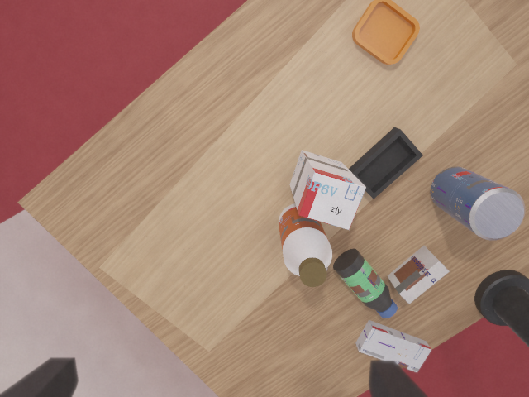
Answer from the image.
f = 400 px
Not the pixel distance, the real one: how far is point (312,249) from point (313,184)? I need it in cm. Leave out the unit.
7.7
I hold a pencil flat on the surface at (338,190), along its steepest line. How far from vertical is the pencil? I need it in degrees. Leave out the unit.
90
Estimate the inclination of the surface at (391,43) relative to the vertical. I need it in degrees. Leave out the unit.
90
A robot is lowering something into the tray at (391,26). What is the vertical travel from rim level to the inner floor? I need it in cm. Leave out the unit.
1.1
